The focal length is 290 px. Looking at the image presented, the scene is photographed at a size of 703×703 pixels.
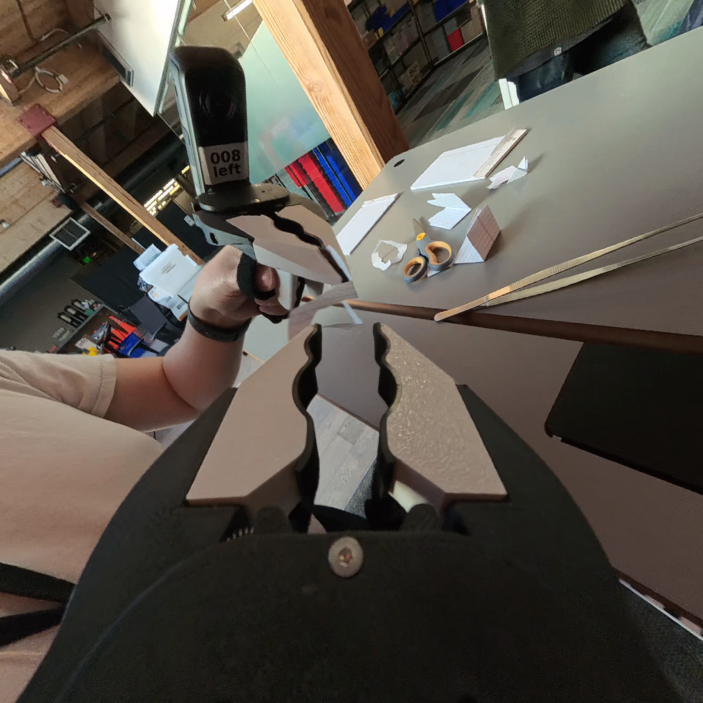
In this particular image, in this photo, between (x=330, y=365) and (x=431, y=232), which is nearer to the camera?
(x=330, y=365)

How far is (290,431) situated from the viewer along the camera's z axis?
0.079 meters

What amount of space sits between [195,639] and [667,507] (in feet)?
0.845

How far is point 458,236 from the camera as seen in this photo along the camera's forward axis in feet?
1.551

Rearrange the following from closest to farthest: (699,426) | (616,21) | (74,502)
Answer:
1. (699,426)
2. (74,502)
3. (616,21)

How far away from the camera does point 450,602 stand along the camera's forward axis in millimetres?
45

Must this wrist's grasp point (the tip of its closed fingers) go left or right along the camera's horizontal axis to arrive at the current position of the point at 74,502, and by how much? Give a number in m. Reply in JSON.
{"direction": "left", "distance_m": 0.210}

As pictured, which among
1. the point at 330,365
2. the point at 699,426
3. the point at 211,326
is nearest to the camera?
the point at 699,426

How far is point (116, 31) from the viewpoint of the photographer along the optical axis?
338.8cm

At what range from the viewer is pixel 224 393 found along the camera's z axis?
91mm

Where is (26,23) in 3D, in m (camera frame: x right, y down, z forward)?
(-3.568, -3.596, 3.239)

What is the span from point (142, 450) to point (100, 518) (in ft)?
0.230

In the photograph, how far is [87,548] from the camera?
0.214 meters

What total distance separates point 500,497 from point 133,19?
5.171 m

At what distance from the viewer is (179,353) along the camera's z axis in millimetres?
373

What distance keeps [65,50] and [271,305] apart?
614.1cm

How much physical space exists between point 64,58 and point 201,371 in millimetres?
6026

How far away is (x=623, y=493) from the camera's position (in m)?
0.192

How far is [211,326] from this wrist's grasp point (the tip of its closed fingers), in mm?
227

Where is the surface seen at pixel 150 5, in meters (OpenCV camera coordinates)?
(-1.930, -3.321, 2.829)

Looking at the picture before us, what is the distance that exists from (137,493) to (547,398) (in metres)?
0.286

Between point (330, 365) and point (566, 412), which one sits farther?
point (330, 365)

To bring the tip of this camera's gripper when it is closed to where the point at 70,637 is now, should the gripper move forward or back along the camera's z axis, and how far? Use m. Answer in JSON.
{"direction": "back", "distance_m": 0.108}

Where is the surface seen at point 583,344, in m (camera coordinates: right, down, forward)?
(0.206, -0.006, 0.262)

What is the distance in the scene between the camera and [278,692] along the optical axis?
0.037 meters

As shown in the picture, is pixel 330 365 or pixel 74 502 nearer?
pixel 74 502

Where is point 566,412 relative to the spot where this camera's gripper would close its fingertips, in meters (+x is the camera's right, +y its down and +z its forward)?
(0.175, 0.062, 0.085)
